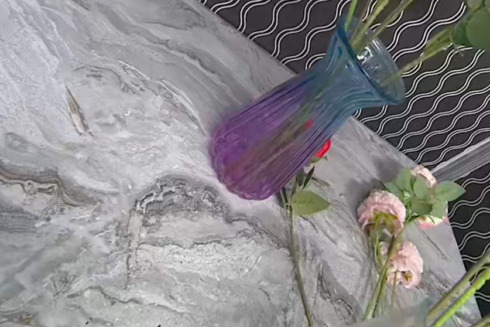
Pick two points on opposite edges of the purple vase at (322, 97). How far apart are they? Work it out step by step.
Actual span: about 23.1 cm
Edges: (217, 175), (387, 50)
Span in the image = sqrt((387 - 217)^2 + (175 - 50)^2) = 211 px
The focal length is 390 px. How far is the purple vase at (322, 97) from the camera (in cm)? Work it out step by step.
Distance = focal length * actual span / span in the image = 390 * 23.1 / 211 = 42.7 cm
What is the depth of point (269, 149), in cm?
43.4
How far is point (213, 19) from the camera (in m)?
0.634
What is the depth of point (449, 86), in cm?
84.6
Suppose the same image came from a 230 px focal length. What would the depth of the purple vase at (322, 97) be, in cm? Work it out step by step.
Distance = focal length * actual span / span in the image = 230 * 23.1 / 211 = 25.2 cm
